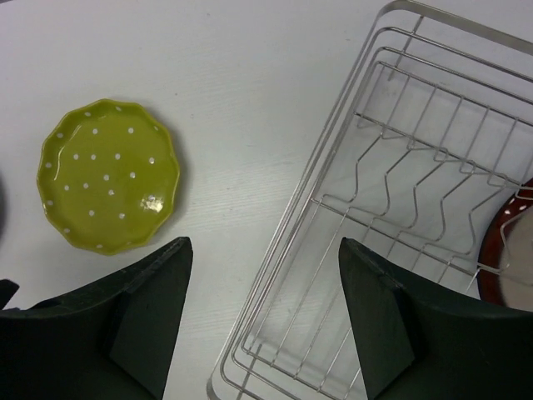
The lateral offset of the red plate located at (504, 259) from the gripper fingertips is 25 cm right.
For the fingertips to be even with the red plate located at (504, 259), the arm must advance 9 cm.
